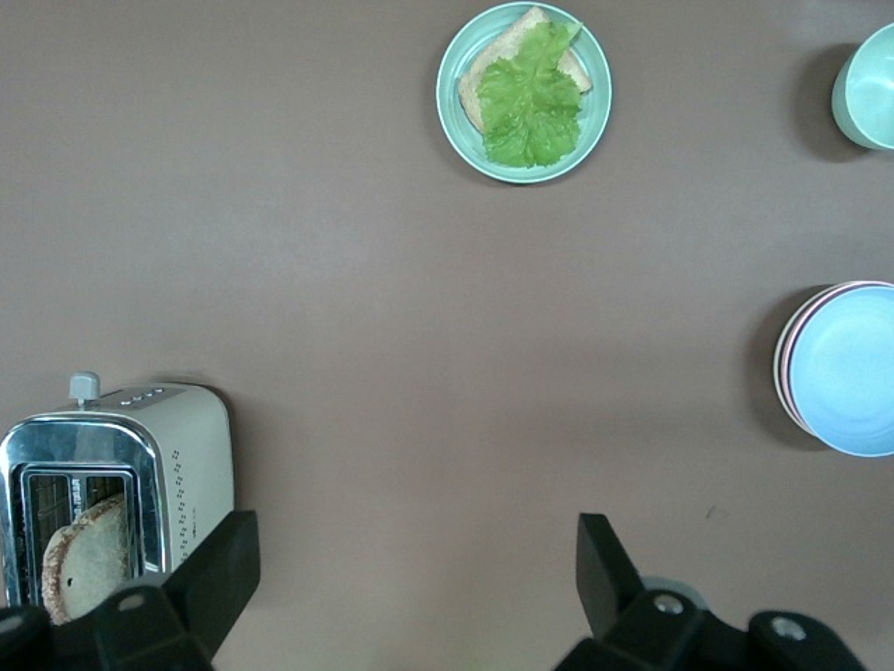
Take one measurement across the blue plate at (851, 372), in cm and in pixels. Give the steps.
Actual size ≈ 18.7 cm
Edges: (841, 295), (841, 450)
Size in pixels = 450 − 295 = 155 px
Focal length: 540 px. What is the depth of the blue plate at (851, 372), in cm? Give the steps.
Distance from the camera = focal length × actual size ÷ size in pixels = 540 × 18.7 ÷ 155 = 65.1 cm
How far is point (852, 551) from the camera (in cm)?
69.2
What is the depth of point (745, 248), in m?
0.653
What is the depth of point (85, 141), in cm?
63.3
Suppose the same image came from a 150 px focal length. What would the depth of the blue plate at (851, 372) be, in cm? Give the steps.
Distance from the camera = focal length × actual size ÷ size in pixels = 150 × 18.7 ÷ 155 = 18.1 cm
